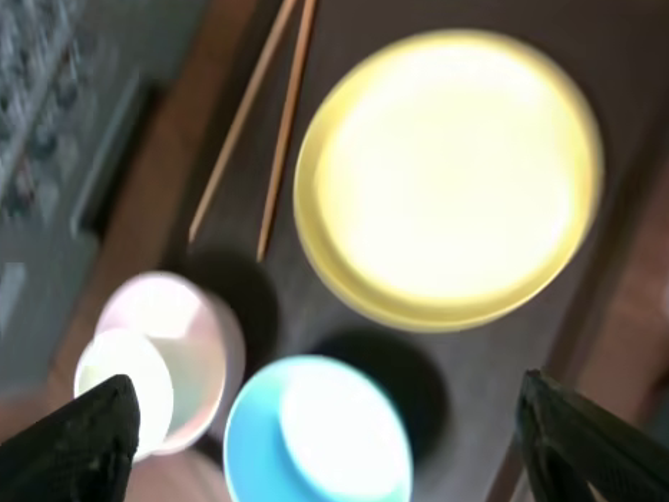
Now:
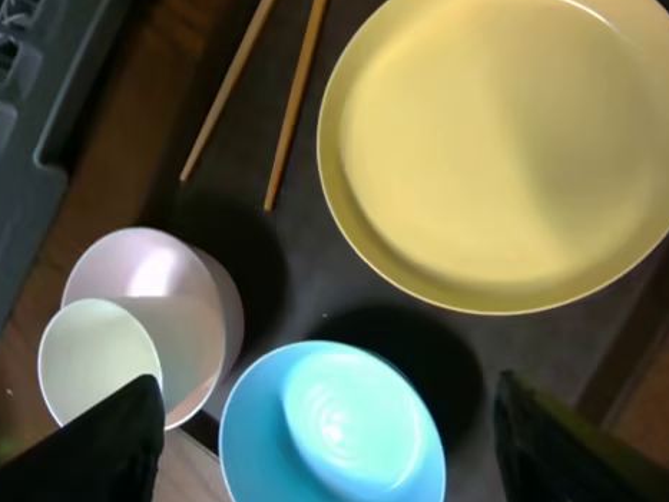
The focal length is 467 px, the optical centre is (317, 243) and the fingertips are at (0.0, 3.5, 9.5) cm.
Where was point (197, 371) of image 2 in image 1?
[202, 396]
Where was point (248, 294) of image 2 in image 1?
[249, 331]
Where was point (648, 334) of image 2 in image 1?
[579, 336]
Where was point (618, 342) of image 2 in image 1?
[555, 344]
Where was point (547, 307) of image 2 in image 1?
[489, 316]
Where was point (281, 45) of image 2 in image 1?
[268, 117]
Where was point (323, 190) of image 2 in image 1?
[302, 230]
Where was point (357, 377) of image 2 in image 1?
[341, 390]
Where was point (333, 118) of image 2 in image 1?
[309, 168]
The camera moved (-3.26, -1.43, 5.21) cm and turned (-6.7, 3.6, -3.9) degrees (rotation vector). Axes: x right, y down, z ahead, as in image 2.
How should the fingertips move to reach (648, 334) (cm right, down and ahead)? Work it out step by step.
Match in image 1: (579, 336)
Lens distortion: small
Corrected for the turn = (579, 336) rotated by (6.7, -3.6, 3.9) degrees = (533, 294)
Disparity in x = 533 − 648 = -115 px
Pixels from centre = 533 − 317 = 216 px
Depth = (focal length × move right − pixels from centre × move ahead) ÷ disparity = (467 × (-3.26) − 216 × 5.21) ÷ (-115) = (-1522.42 − 1125.36) ÷ (-115) = -2647.78 ÷ (-115) = 23.0 cm
Right of the camera ≈ 16.5 cm
Down from the camera ≈ 4.6 cm
Offset = (right, down, depth) − fingertips = (16.5, 4.6, 23.0) − (0.0, 3.5, 9.5) = (16.5, 1.1, 13.5) cm
Between the fingers? no
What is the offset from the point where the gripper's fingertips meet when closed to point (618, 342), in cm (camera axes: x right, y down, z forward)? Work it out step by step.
Match in image 1: (555, 344)
Lens distortion: small
Corrected for the turn = (555, 344) rotated by (6.7, -3.6, 3.9) degrees = (510, 300)
Disparity in x = 510 − 618 = -108 px
Pixels from centre = 510 − 317 = 193 px
Depth = (focal length × move right − pixels from centre × move ahead) ÷ disparity = (467 × (-3.26) − 193 × 5.21) ÷ (-108) = (-1522.42 − 1005.53) ÷ (-108) = -2527.95 ÷ (-108) = 23.4 cm
Right of the camera = (x − centre x) × depth ÷ focal length = (618 − 317) × 23.4 ÷ 467 = 15.1 cm
Down from the camera = (y − centre y) × depth ÷ focal length = (342 − 243) × 23.4 ÷ 467 = 5.0 cm
Offset = (right, down, depth) − fingertips = (15.1, 5.0, 23.4) − (0.0, 3.5, 9.5) = (15.1, 1.5, 13.9) cm
Between the fingers? no
